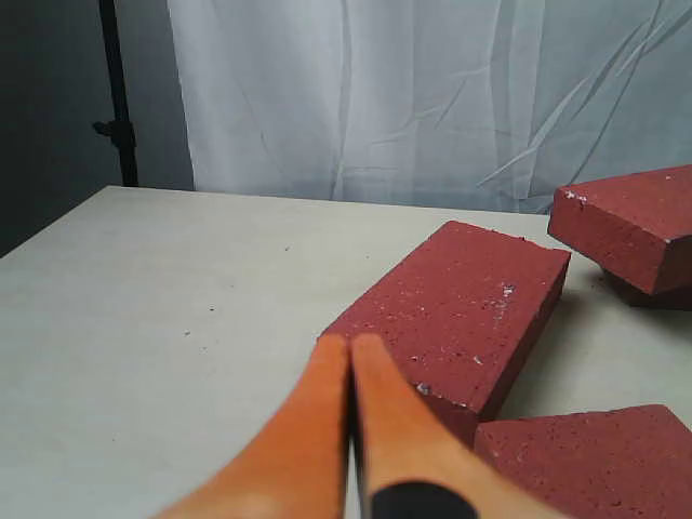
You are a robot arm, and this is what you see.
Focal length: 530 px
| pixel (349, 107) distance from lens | 72 centimeters |
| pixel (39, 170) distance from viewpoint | 87 centimeters |
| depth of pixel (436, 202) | 76 centimeters |
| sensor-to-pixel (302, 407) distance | 9 centimeters |
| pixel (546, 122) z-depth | 70 centimeters |
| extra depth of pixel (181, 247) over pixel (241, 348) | 15 centimeters |
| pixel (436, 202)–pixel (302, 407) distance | 70 centimeters |
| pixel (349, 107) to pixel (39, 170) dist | 53 centimeters |
